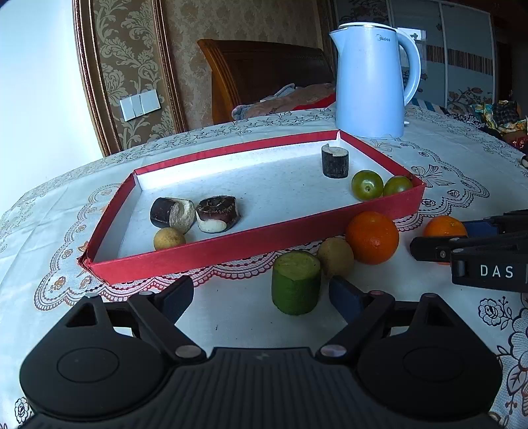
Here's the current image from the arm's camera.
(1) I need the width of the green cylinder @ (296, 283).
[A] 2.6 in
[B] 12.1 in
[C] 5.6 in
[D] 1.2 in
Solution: [D] 1.2 in
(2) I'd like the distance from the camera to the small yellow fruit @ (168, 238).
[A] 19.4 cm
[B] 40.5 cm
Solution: [A] 19.4 cm
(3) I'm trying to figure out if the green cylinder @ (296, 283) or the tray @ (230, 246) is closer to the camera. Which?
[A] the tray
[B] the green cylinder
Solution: [B] the green cylinder
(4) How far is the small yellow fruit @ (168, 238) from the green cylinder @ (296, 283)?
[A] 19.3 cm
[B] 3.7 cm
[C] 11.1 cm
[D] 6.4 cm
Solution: [C] 11.1 cm
